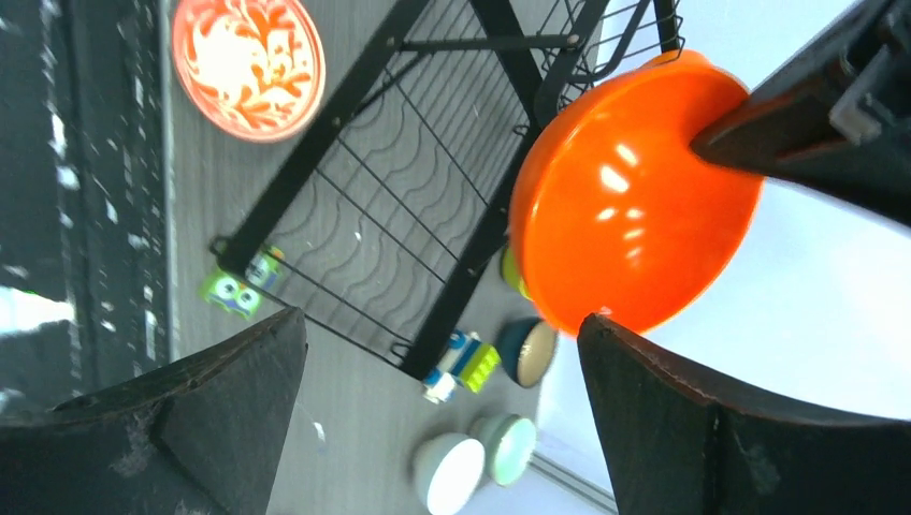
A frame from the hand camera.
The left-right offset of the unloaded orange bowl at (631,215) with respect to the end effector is 0.087 m to the right.
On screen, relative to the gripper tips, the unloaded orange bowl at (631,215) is higher.
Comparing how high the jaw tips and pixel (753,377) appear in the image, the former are higher.
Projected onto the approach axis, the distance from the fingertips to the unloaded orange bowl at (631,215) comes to 0.073 m.
